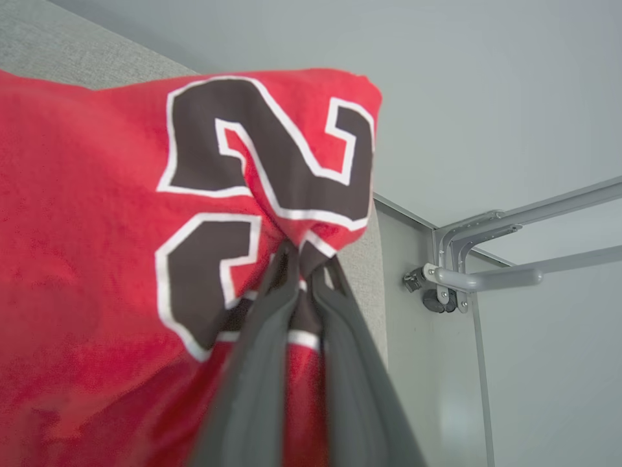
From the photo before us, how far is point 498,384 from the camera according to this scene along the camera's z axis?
2.348 ft

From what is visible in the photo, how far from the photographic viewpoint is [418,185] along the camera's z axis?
2.245 feet

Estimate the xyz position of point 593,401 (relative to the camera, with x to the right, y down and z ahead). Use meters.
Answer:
(0.536, 0.320, 0.579)

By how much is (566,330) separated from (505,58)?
1.846ft

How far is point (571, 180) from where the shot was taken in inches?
23.61

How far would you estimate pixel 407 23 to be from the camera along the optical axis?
15.22 inches

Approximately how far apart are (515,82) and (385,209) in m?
0.40

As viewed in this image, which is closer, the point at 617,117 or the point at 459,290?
the point at 617,117

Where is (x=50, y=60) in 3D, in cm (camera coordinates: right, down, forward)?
(-14.4, -9.6, 16.7)

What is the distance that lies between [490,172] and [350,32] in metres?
0.39

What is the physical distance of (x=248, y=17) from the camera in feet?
1.31

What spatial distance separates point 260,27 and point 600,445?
0.92m

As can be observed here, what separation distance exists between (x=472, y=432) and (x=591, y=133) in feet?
2.25

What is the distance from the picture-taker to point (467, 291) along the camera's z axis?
82.3 cm

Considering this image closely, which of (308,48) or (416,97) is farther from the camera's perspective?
(416,97)

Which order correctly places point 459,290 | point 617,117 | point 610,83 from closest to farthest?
point 610,83, point 617,117, point 459,290

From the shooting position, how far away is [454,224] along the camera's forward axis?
0.82m

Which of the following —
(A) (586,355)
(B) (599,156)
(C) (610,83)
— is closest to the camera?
(C) (610,83)

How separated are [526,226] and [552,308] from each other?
18.8cm

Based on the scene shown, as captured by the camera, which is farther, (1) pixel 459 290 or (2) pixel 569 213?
(1) pixel 459 290

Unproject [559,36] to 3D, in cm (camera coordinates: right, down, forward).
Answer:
(30.8, -24.4, 37.5)

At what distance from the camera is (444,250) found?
838 mm

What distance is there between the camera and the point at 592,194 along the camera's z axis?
1.956 feet
